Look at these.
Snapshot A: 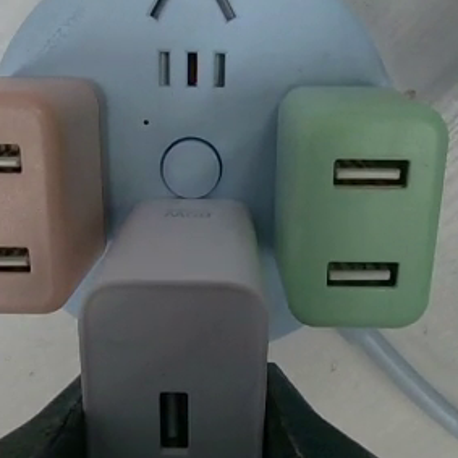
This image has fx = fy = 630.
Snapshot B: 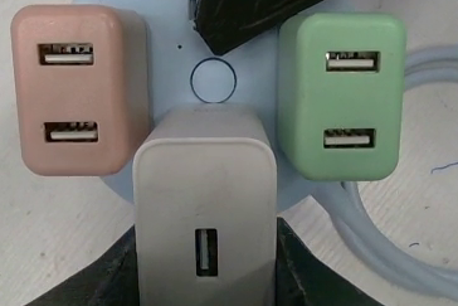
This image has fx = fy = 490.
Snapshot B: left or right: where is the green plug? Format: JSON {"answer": "right"}
